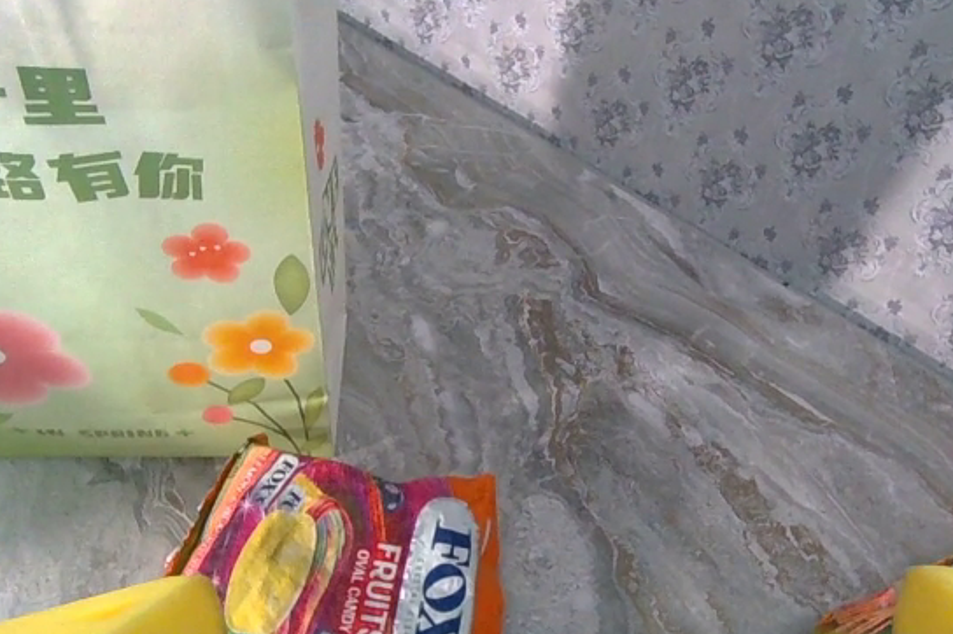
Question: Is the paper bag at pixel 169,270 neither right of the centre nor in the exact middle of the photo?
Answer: yes

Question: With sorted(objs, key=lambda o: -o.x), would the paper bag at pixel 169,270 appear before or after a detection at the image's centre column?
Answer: after

